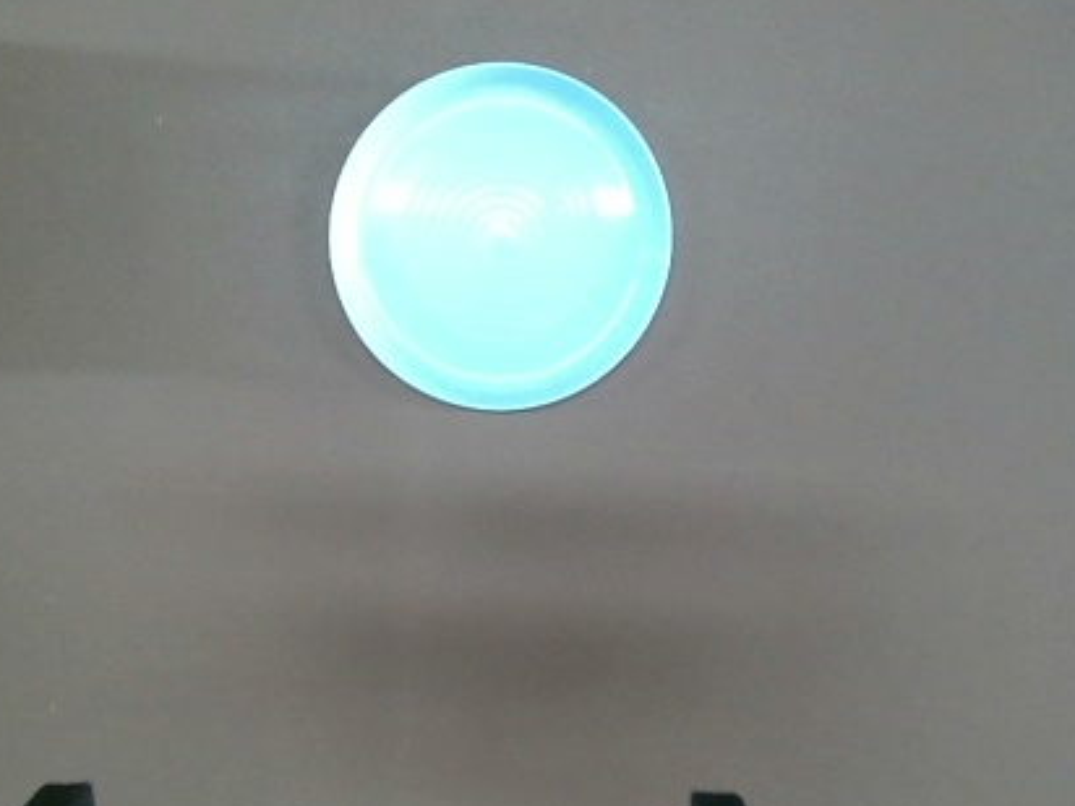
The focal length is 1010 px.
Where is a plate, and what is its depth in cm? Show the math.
Pixel: (499, 223)
Edges: (500, 63), (500, 410)
Size in the image = 410 − 63 = 347 px
Physical size ≈ 18.7 cm
Depth = focal length × physical size ÷ size in the image = 1010 × 18.7 ÷ 347 = 54.4 cm
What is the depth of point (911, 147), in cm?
54.3
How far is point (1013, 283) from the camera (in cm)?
55.1
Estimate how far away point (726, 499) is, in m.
0.58
